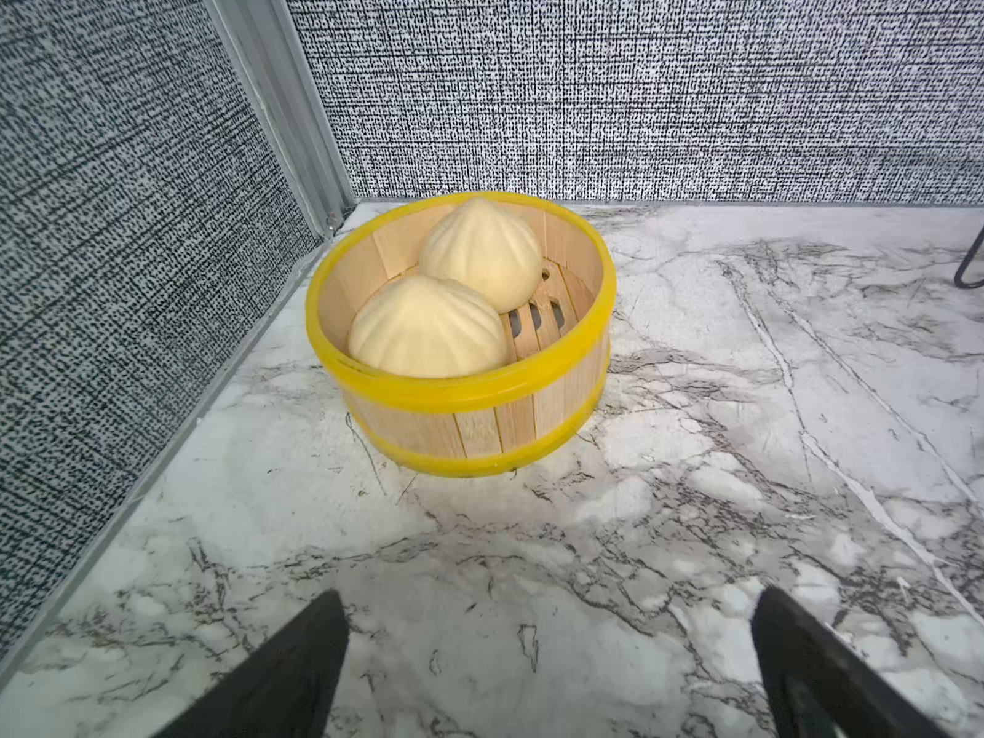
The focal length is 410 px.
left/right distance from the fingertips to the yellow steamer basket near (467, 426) 3.3 cm left or so.
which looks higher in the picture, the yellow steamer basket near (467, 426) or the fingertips In the picture, the yellow steamer basket near (467, 426) appears higher than the fingertips.
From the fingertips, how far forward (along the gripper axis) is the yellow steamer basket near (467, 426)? 9.7 cm ahead.
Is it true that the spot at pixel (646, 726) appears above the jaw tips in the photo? No.
